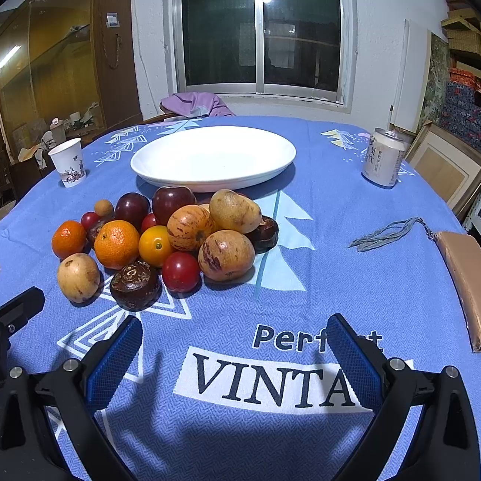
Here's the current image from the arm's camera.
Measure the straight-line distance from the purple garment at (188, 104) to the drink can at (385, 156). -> 109.5 centimeters
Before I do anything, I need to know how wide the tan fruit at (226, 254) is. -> 4.2 centimeters
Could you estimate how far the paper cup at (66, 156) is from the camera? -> 30.7 centimeters
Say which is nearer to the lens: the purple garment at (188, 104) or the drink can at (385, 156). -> the drink can
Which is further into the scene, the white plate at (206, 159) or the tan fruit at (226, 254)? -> the white plate
